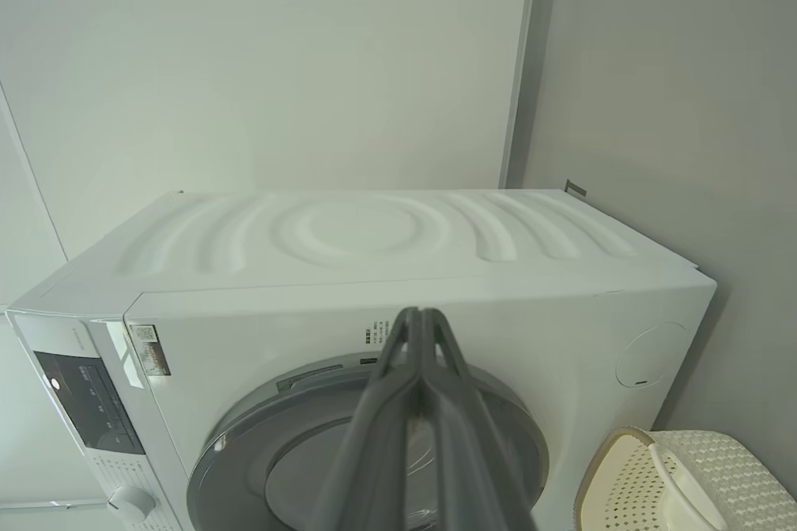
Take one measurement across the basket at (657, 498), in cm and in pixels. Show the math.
Physical size ≈ 25.9 cm
Endpoints: (576, 498), (793, 498)
Size in pixels = 793 - 576 = 217 px
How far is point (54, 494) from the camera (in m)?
1.21
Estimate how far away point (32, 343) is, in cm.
34.8
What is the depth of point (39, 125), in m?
0.82
